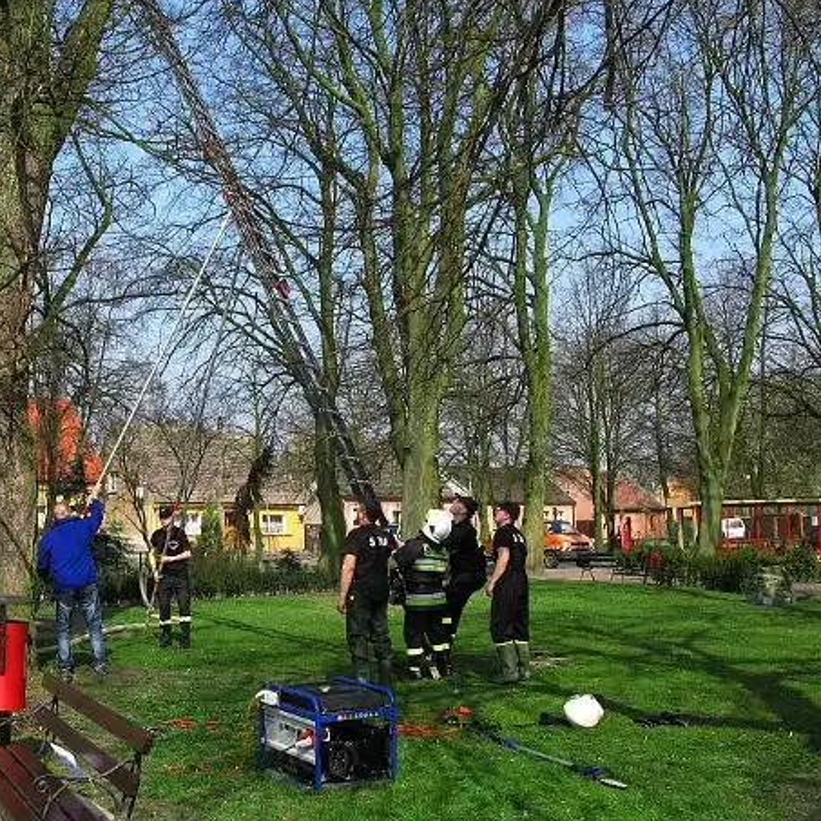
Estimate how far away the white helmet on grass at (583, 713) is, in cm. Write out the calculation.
Endpoints: (562, 710), (604, 710)
Real span ≈ 32.6 cm
Span in the image = 604 - 562 = 42 px
Focal length ≈ 1280 px
Distance = focal length × real span / span in the image = 1280 × 32.6 / 42 = 993.5 cm
